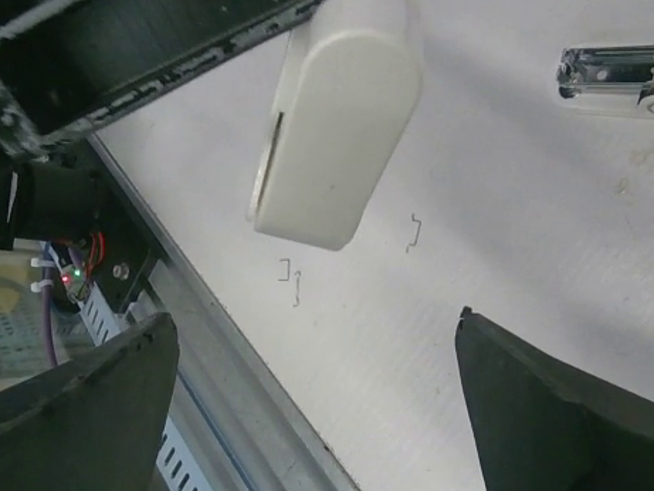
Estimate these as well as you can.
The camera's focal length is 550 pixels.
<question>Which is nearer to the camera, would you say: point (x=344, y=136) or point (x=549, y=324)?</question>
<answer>Point (x=344, y=136)</answer>
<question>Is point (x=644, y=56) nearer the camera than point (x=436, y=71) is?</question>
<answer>Yes</answer>
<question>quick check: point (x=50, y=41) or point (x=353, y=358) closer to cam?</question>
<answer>Point (x=50, y=41)</answer>
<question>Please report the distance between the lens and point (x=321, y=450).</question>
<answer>299 millimeters</answer>
